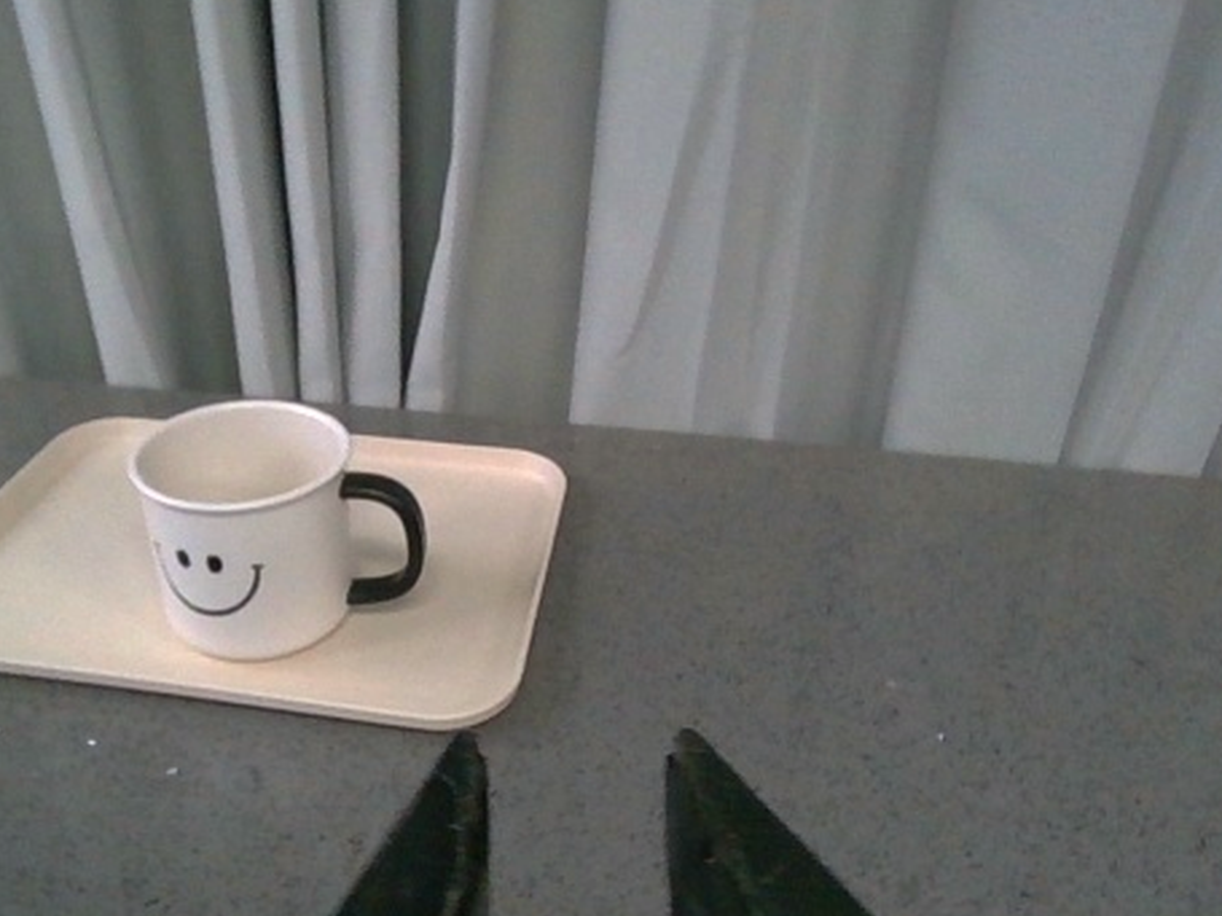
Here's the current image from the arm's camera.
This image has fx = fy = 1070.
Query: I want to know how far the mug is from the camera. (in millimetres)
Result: 450
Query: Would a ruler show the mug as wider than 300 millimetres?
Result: no
